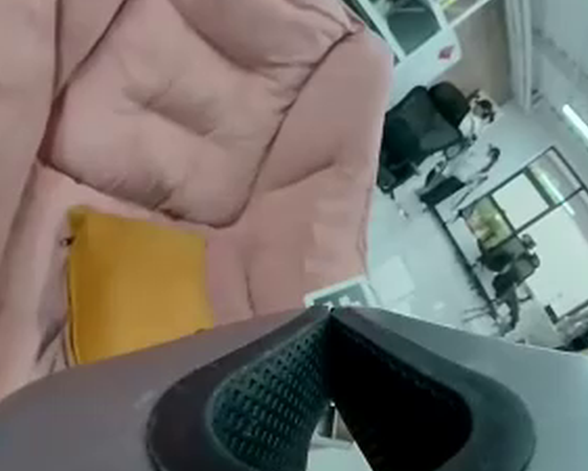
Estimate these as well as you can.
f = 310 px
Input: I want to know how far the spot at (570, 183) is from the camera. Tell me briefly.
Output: 408 cm from the camera.
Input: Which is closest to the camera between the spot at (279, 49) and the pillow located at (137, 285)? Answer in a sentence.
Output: The pillow located at (137, 285) is closer to the camera.
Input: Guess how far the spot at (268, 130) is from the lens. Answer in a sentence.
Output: The camera is 55 cm from the spot at (268, 130).
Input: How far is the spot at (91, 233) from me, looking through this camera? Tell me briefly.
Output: Approximately 35 cm.
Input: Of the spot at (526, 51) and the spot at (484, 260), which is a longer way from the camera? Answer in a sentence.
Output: The spot at (484, 260) is the more distant one.
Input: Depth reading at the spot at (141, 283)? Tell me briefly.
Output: About 36 cm.
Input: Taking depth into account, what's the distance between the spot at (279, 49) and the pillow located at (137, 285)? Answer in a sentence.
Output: I'd say 42 cm.
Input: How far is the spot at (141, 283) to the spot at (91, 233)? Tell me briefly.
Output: About 8 cm apart.
